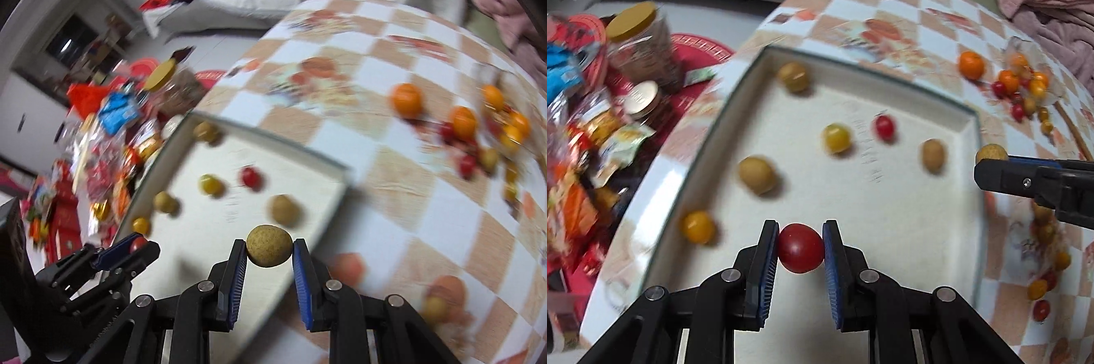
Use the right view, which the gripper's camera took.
the yellow tomato near column 836, row 137 aperture needed: 21 mm
closest to lens, the yellow tomato near column 836, row 137 or the checked table near column 905, row 10: the yellow tomato
